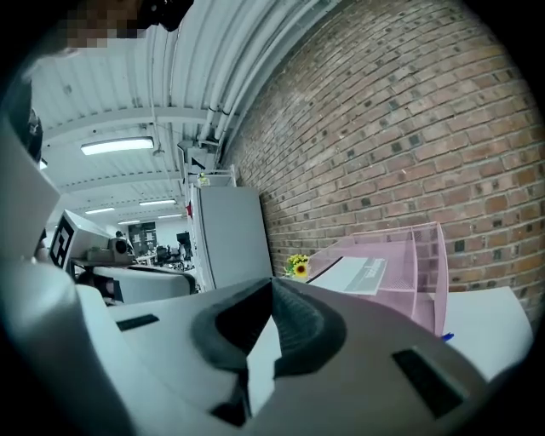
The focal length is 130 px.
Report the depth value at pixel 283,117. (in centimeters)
82.3 cm.
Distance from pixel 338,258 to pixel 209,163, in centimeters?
262.7 cm.
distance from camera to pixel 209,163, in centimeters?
225.2 cm.
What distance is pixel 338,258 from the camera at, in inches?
14.0 in.
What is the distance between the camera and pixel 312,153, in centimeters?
68.3 cm.
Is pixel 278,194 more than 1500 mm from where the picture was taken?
No.
